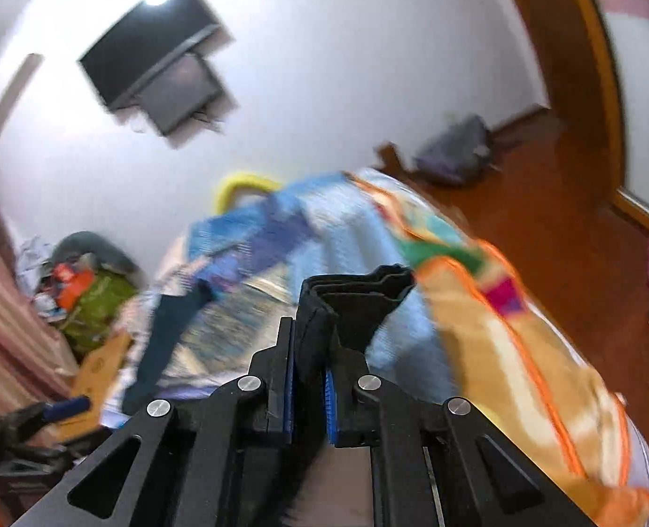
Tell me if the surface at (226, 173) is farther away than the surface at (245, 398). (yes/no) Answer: yes
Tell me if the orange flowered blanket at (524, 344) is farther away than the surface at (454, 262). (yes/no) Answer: no
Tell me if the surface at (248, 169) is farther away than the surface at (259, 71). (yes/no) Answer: yes
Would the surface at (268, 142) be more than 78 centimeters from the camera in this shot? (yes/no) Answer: yes
